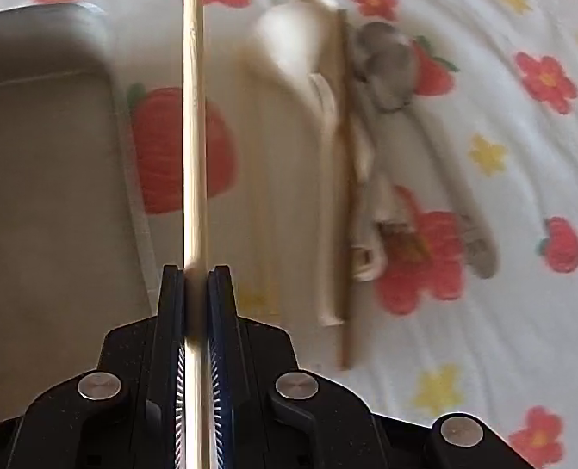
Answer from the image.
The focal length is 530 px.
distance from camera to the spot at (x=191, y=351)? Roughly is fine. The distance from the camera to the spot at (x=191, y=351) is 110 millimetres.
How far does the spot at (x=343, y=331) lie from the point of view of this shot? Roughly is fine. The spot at (x=343, y=331) has a depth from the camera of 241 millimetres.
Could you check which is nearer to the camera, the spot at (x=59, y=374) or the spot at (x=152, y=243)? Of the spot at (x=152, y=243) and the spot at (x=59, y=374), the one nearer the lens is the spot at (x=59, y=374).
How far do you reckon the spot at (x=390, y=302) is from the spot at (x=245, y=465)? Roughly is fine. The segment joining the spot at (x=390, y=302) and the spot at (x=245, y=465) has a length of 188 millimetres.
Tell me which of the spot at (x=390, y=302) and the spot at (x=245, y=465) is more distant from the lens. From the camera's viewpoint, the farther of the spot at (x=390, y=302) and the spot at (x=245, y=465) is the spot at (x=390, y=302).
What depth would a depth sensor at the camera report for the spot at (x=316, y=212)? Roughly is fine. The range from the camera to the spot at (x=316, y=212) is 265 millimetres.
How far is the spot at (x=316, y=212) to the spot at (x=152, y=243)? Roughly is fine. The vector from the spot at (x=316, y=212) to the spot at (x=152, y=243) has a length of 82 millimetres.
